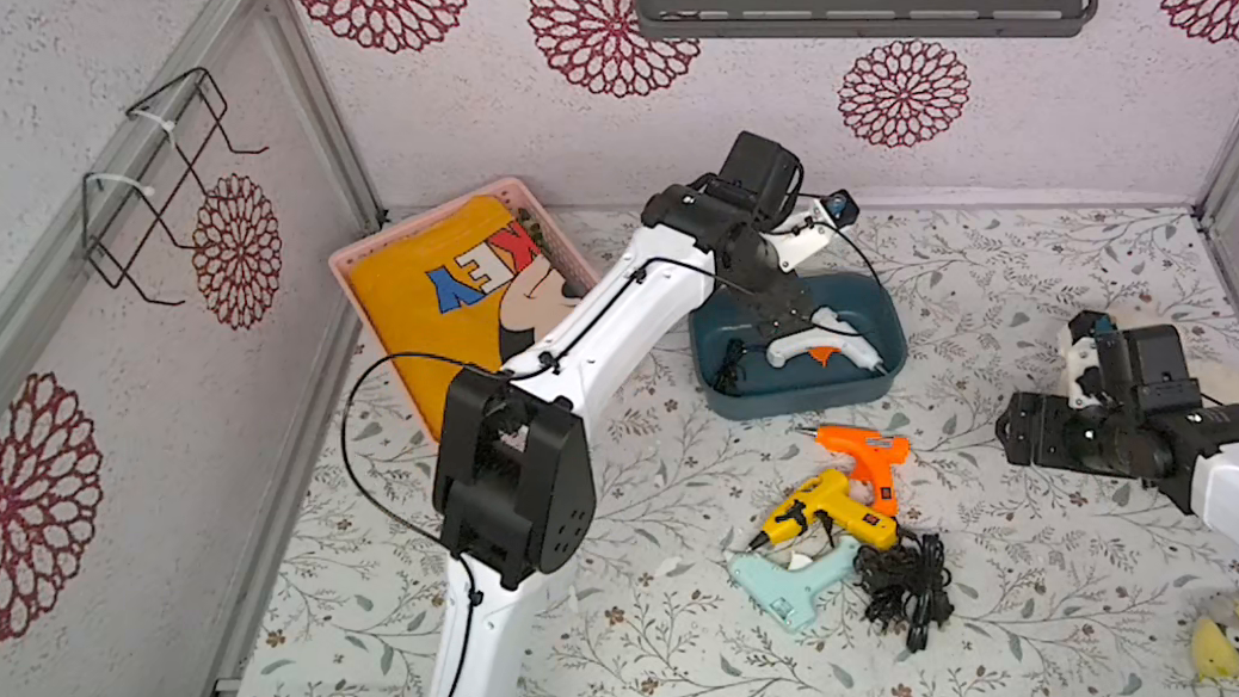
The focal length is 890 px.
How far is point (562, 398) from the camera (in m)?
0.561
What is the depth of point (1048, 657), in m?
0.857
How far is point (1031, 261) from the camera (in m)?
1.196
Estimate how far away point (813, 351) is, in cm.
107.1
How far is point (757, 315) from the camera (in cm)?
85.0
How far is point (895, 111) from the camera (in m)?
1.176
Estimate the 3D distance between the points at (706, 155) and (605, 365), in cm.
67.0
